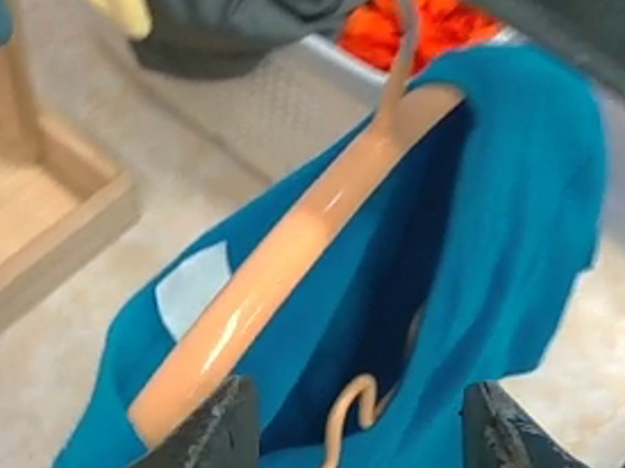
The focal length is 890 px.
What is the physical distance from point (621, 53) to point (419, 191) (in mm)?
87

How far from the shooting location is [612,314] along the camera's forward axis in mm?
749

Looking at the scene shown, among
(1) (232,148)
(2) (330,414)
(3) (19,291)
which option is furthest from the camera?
(1) (232,148)

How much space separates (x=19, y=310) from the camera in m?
0.670

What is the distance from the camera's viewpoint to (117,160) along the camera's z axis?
0.708 m

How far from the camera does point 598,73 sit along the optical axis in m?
0.157

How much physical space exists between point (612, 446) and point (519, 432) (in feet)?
2.050

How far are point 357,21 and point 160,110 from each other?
219mm

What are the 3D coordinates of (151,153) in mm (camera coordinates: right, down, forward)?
(-138, -69, 780)

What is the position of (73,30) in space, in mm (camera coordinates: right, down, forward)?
(-220, -187, 845)

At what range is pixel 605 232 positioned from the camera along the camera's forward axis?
2.618 feet

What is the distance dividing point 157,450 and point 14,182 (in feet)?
2.206

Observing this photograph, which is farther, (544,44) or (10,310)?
(10,310)

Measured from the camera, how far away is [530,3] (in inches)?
6.20

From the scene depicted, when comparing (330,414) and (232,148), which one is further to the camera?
(232,148)

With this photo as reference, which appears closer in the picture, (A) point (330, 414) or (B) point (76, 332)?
(A) point (330, 414)

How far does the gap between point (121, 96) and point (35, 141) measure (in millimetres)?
108

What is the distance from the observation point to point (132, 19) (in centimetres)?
33.8

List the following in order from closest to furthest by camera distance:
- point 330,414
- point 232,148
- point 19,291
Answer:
point 330,414 < point 19,291 < point 232,148

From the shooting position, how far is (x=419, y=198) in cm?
23.9

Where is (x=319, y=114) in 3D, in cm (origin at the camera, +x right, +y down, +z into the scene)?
(0.6, -8.6, 65.7)

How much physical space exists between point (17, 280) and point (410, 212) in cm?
47.4

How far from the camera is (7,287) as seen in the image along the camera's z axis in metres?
0.643
